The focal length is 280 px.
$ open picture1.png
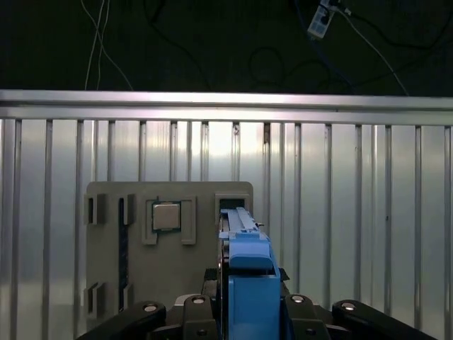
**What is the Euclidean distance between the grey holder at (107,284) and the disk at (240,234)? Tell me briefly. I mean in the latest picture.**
Somewhere around 28.0 centimeters.

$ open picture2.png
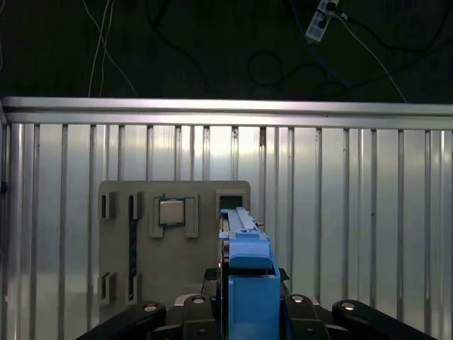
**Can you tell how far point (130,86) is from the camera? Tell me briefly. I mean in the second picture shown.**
Maybe 123.0 centimeters.

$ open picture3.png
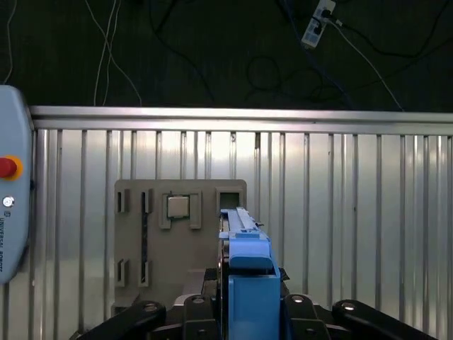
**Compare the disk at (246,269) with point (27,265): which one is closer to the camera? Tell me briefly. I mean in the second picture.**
Going with the disk at (246,269).

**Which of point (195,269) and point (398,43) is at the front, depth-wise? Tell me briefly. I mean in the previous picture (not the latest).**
That would be point (195,269).

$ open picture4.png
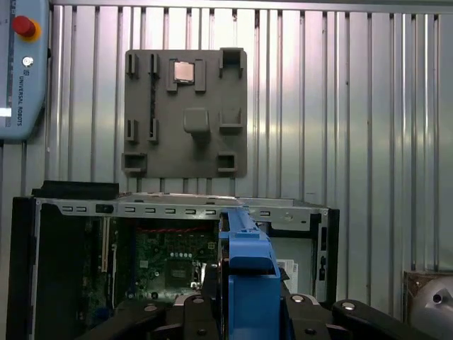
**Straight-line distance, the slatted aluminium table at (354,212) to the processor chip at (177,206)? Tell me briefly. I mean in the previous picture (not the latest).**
Looks like 28.8 centimeters.

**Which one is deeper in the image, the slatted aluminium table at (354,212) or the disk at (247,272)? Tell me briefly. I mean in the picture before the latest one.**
I'd go with the slatted aluminium table.

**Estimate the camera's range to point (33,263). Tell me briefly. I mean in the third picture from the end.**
Approximately 39.1 centimeters.

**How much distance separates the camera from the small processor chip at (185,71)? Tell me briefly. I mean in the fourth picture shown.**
It's 46.9 centimeters away.

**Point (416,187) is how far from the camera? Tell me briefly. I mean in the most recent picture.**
About 49.0 centimeters from the camera.

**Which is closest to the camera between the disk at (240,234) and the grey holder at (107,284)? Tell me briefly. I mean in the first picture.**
That would be the disk.

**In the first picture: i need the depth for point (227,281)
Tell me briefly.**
Point (227,281) sits about 12.5 centimeters away.

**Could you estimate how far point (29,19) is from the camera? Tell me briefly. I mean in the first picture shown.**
I'd estimate 119.9 centimeters.

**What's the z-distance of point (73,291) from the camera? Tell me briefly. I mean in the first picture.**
Roughly 35.4 centimeters.

